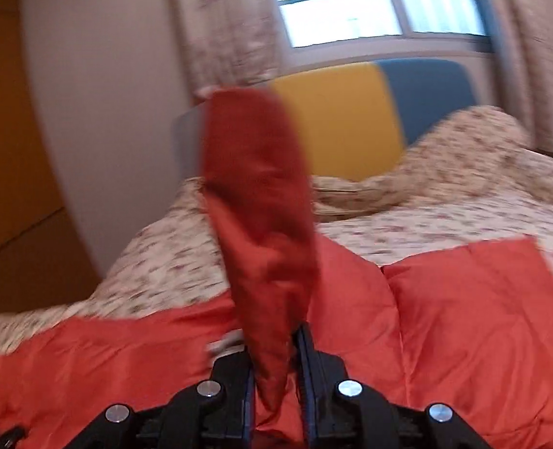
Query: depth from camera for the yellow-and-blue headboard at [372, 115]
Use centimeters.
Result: Approx. 89.7cm.
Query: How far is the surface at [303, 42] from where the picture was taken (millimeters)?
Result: Approx. 1277mm.
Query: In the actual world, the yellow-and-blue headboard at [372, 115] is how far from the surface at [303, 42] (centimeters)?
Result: Approx. 68.6cm.
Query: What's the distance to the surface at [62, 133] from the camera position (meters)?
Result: Approx. 1.313m.
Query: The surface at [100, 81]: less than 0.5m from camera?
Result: No.
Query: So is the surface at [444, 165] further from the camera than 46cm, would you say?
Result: Yes.
